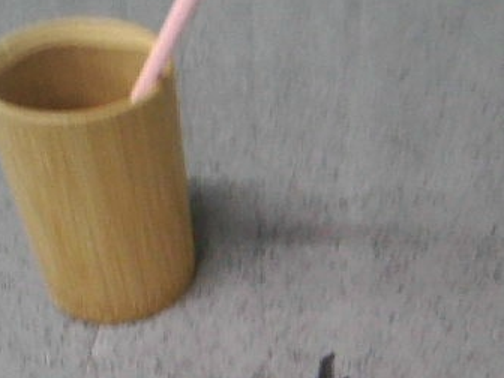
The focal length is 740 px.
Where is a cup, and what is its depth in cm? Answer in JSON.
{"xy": [95, 168], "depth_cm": 30.8}
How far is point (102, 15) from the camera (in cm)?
60.3
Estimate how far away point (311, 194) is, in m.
0.45
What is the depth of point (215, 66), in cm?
55.0
